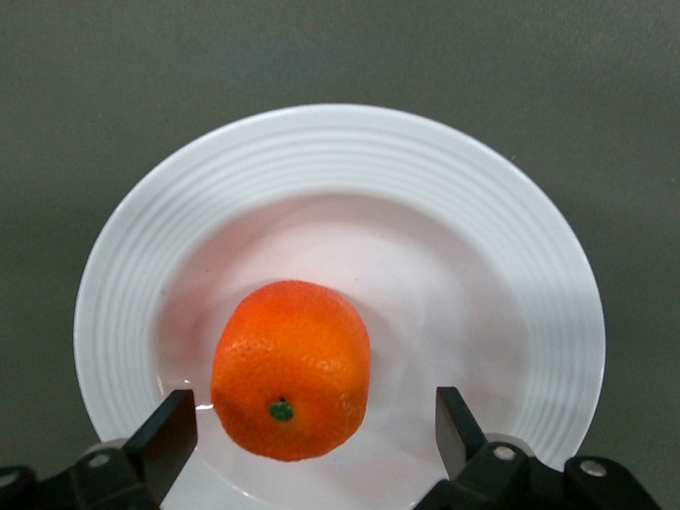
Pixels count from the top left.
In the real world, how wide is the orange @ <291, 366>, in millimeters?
56
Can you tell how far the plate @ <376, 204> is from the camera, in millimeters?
163
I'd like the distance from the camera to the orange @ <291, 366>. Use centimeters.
14
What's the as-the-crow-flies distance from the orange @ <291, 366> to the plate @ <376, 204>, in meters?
0.07
